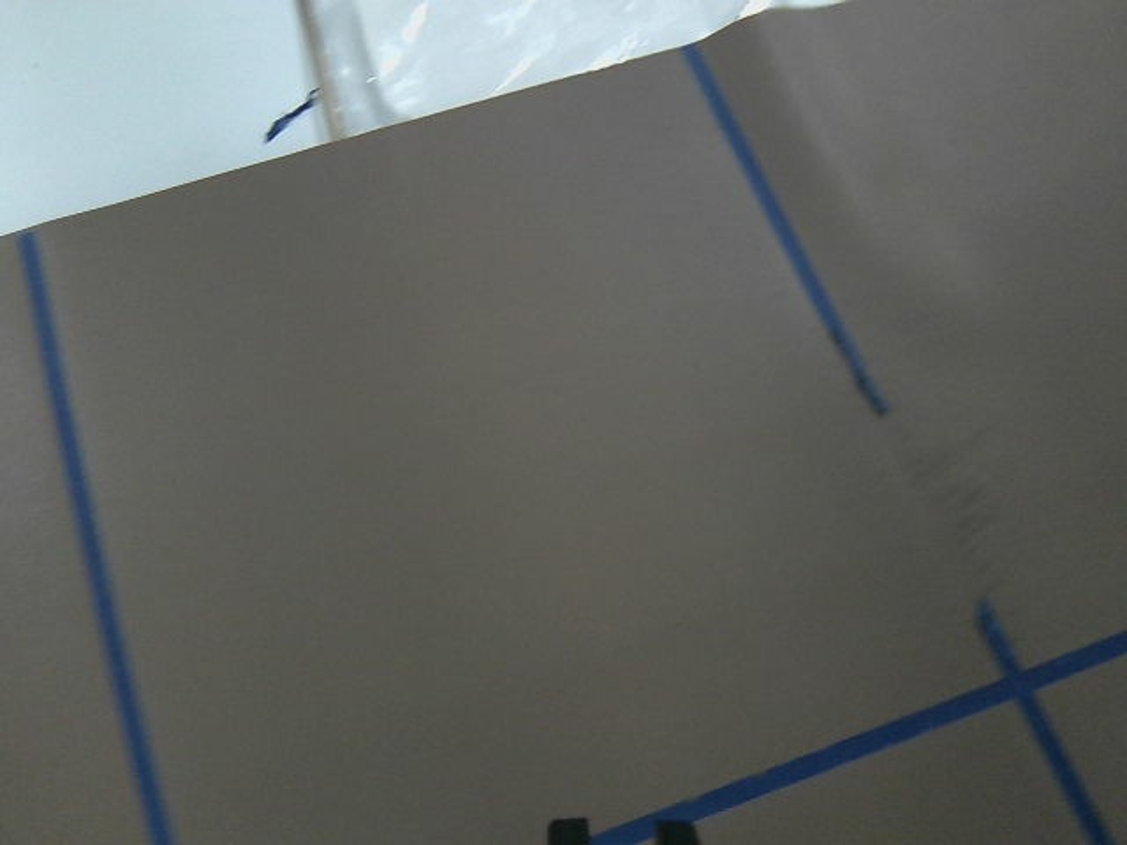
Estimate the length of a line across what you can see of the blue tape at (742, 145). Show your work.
Real size ≈ 23.7 cm
Edges: (688, 47), (882, 414)
Size in pixels = √((882 - 688)² + (414 - 47)²) = 415 px
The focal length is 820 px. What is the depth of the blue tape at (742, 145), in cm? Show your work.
Depth = focal length · real size / size in pixels = 820 · 23.7 / 415 = 46.8 cm
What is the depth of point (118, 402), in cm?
42.6
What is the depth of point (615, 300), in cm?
43.8
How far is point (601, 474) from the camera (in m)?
0.415
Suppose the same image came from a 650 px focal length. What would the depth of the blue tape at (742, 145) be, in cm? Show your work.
Depth = focal length · real size / size in pixels = 650 · 23.7 / 415 = 37.1 cm
